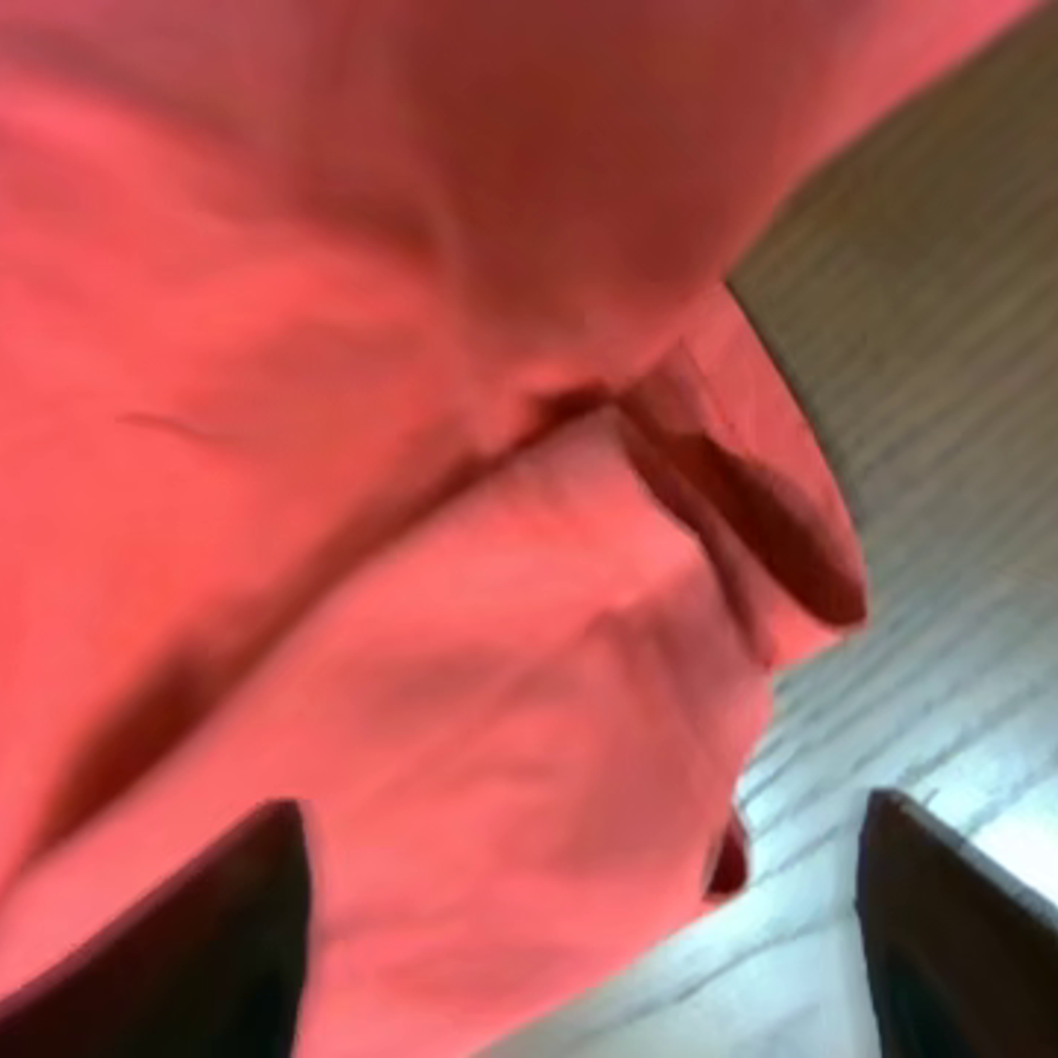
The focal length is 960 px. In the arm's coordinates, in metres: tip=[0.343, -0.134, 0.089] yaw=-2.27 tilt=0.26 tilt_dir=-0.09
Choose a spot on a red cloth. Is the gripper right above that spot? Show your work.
Red cloth: at (236, 471)
Spot straight below the gripper: (649, 611)
Error right in the image ≈ -0.085 m
Error up in the image ≈ 0.024 m
Image right, in the arm's axes = (cos(yaw), sin(yaw)) = (cos(-2.27), sin(-2.27)) = (-0.644, -0.765)
Image up, in the arm's axes = (-sin(yaw), cos(yaw)) = (0.765, -0.644)
Move = error right × image right + error up × image up = -0.085 × (-0.644, -0.765) + 0.024 × (0.765, -0.644) = (0.073, 0.050) m
Goal = tip + move = (0.343, -0.134) + (0.073, 0.050) = (0.416, -0.084) m
Length of the move = √(0.073² + 0.050²) = 0.088 m
Lined up (within 0.02 m)? 0.088 ≥ 0.02, so no
